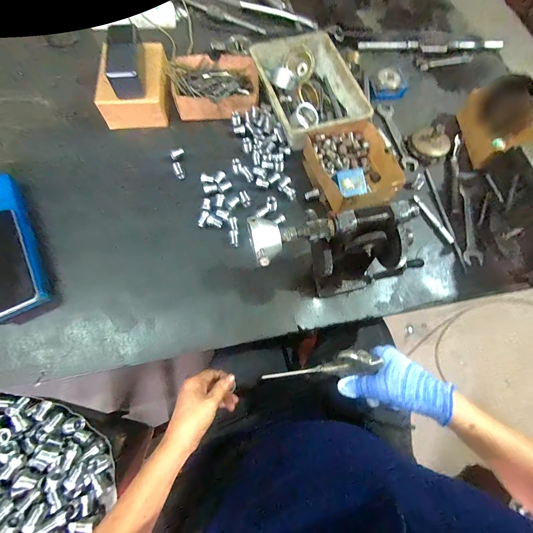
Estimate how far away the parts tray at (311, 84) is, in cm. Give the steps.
Edges: (254, 44), (300, 149)
True span across the line of sight ~ 23.7 cm
Span in pixels = sqrt((300 - 254)**2 + (149 - 44)**2) = 115 px
Focal length ~ 280 px
Distance = focal length * true span / span in pixels = 280 * 23.7 / 115 = 57.7 cm
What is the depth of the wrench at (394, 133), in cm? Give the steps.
Edges: (381, 104), (414, 171)
True span across the line of sight ~ 15.8 cm
Span in pixels = sqrt((414 - 381)**2 + (171 - 104)**2) = 75 px
Distance = focal length * true span / span in pixels = 280 * 15.8 / 75 = 59.0 cm
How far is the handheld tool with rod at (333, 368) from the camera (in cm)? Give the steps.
Edges: (261, 377), (383, 361)
True span across the line of sight ~ 16.9 cm
Span in pixels = sqrt((383 - 261)**2 + (377 - 361)**2) = 123 px
Distance = focal length * true span / span in pixels = 280 * 16.9 / 123 = 38.5 cm
